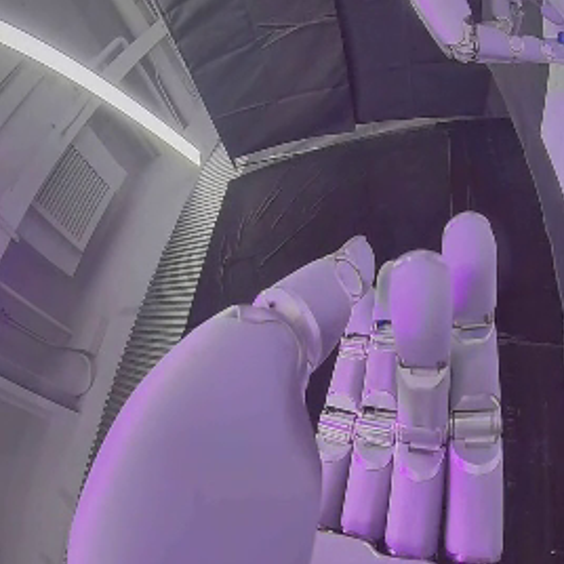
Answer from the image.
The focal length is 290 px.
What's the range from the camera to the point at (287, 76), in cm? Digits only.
114.8
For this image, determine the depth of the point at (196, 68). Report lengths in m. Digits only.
1.170
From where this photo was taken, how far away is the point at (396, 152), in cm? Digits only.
108.8
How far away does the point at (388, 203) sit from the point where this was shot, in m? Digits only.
0.977
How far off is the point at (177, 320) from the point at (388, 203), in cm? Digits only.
92.3
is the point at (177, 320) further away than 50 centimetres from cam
yes
